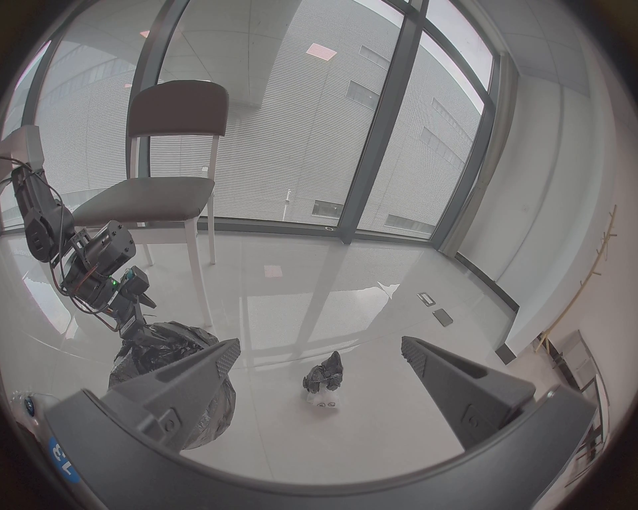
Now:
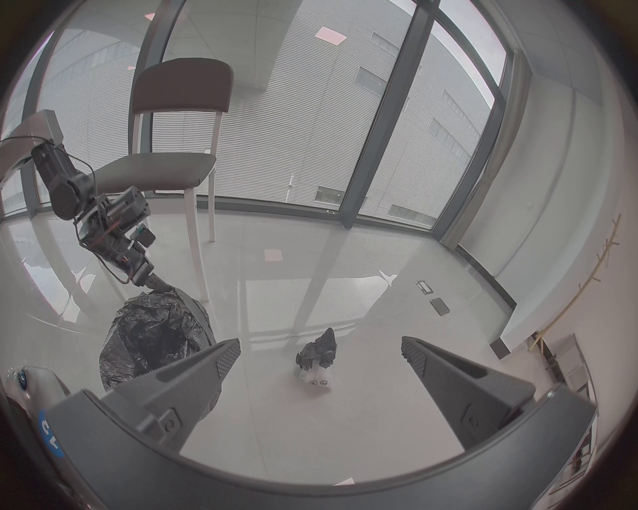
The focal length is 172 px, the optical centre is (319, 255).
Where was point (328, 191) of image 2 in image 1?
[325, 205]
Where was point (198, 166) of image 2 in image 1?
[197, 193]
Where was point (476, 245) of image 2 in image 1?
[475, 252]
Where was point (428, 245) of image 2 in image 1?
[427, 255]
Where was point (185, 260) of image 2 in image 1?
[186, 283]
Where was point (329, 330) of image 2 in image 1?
[335, 353]
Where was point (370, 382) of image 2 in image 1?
[377, 399]
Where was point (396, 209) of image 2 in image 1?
[393, 218]
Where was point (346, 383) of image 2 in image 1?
[353, 402]
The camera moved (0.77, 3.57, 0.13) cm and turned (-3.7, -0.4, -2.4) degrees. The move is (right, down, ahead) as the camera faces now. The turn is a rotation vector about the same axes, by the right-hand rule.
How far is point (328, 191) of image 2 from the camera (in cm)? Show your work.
Match in image 1: (325, 205)
Lens distortion: small
Corrected for the turn = (325, 205) rotated by (3.7, 0.4, 2.4) degrees = (329, 193)
Shift in y = 193 - 191 = 2 px, too small to triangulate
Depth by eye ≈ 130.7 cm
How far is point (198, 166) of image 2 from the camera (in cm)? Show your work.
Match in image 1: (197, 193)
Lens distortion: too large to triangulate
Depth by eye ≈ 36.9 cm
